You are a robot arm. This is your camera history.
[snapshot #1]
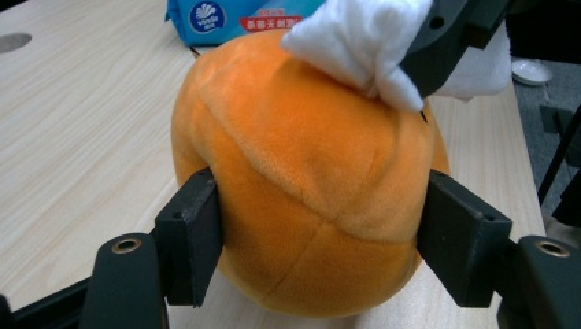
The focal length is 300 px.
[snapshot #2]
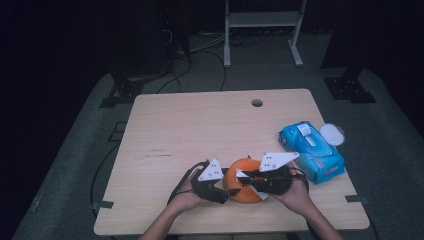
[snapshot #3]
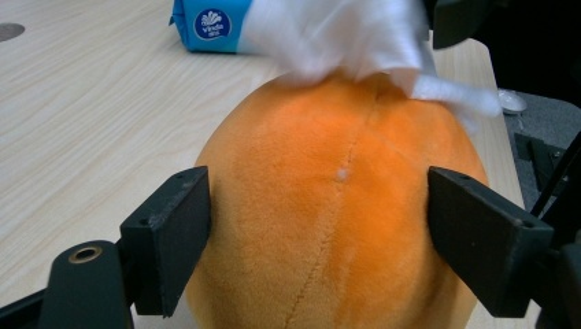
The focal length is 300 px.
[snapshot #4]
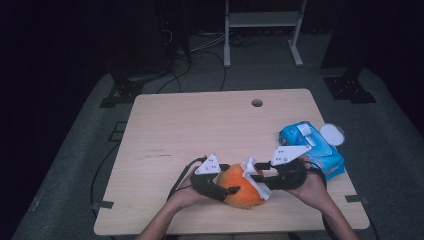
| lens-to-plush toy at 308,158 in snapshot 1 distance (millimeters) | 69 |
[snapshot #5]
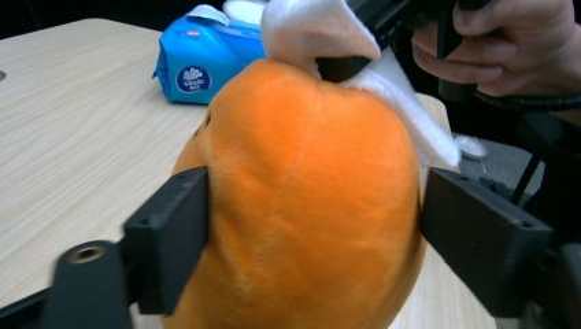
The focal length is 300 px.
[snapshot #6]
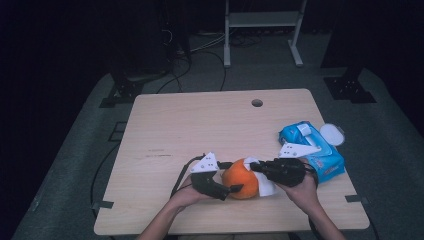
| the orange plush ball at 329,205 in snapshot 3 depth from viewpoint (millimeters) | 93 |
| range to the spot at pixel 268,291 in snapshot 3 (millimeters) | 78 |
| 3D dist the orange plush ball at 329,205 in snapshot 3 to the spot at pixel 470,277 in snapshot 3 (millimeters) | 41 |
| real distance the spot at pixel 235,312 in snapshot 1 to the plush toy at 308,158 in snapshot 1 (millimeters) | 111 |
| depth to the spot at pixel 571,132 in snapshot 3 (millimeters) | 1272 |
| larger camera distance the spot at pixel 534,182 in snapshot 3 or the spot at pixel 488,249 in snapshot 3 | spot at pixel 534,182 in snapshot 3 |
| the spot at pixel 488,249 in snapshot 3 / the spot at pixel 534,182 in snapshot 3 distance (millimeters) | 1309 |
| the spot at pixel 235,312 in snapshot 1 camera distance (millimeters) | 146 |
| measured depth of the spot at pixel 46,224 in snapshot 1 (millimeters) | 180 |
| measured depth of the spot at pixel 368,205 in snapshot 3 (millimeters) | 90 |
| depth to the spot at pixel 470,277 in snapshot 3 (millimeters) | 74 |
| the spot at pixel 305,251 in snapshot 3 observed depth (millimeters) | 77 |
